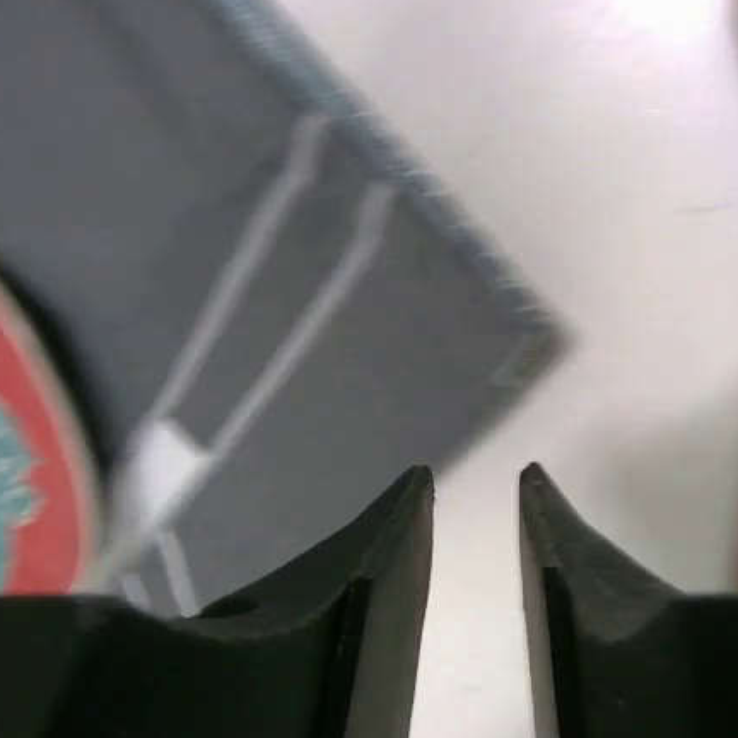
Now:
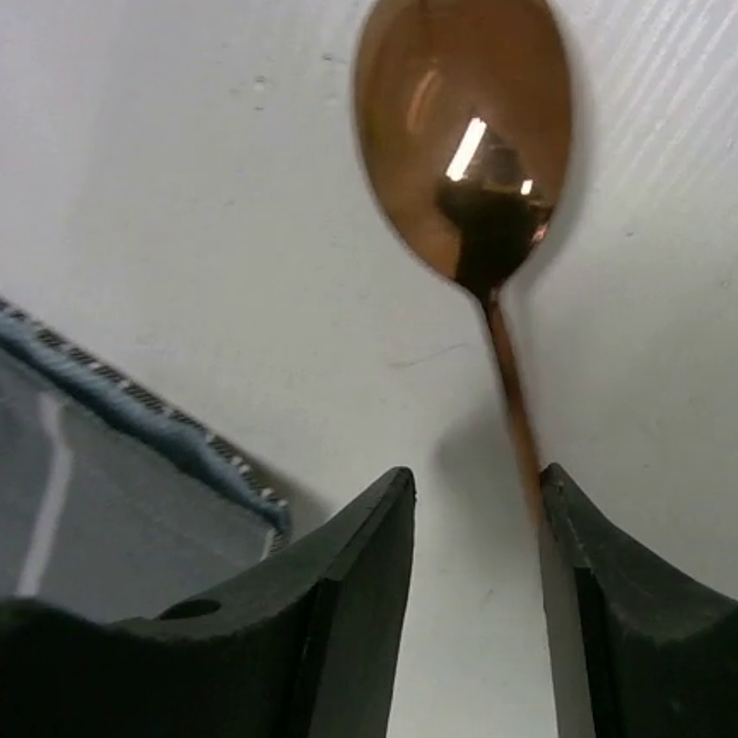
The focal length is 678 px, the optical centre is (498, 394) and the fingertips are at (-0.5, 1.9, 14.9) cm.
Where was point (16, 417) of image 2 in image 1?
[342, 205]
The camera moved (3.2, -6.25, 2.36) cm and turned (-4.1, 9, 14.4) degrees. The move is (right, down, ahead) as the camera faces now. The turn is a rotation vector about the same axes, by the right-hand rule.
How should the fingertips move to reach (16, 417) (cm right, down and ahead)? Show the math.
In image 1: (342, 205)
Lens distortion: small
Without the rotation = (342, 205) rotated by (4.1, -9, -14.4) degrees = (168, 202)
Parallax in y = 202 - 417 = -215 px
Pixels from centre = 202 - 394 = -192 px
Depth = (focal length · move down - pixels from centre · move ahead) / parallax = (678 · (-6.25) - (-192) · 2.36) / (-215) = (-4237.5 - (-453.12)) / (-215) = -3784.38 / (-215) = 17.6 cm
Right of the camera ≈ -12.7 cm
Down from the camera ≈ 0.6 cm
Offset = (right, down, depth) - fingertips = (-12.7, 0.6, 17.6) - (-0.5, 1.9, 14.9) = (-12.2, -1.3, 2.7) cm
Would closing now pinch that exact spot? no
